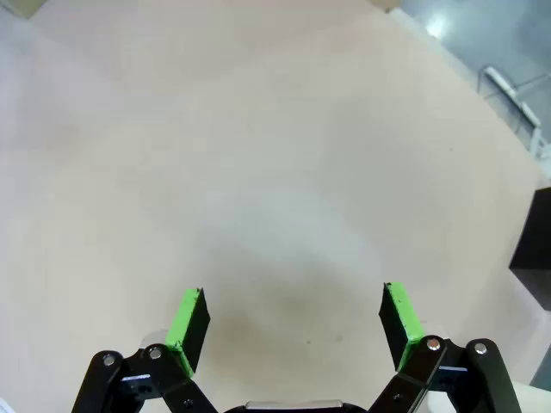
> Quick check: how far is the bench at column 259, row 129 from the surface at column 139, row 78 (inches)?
4.8in or so.
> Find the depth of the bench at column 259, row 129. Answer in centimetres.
The bench at column 259, row 129 sits about 25.6cm away.
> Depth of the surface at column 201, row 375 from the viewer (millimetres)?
The depth is 231mm.
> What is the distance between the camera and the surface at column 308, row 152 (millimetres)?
Estimated at 259mm.
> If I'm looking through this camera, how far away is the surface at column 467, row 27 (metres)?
Depth: 1.411m.
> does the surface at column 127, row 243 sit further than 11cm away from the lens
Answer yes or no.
Yes.
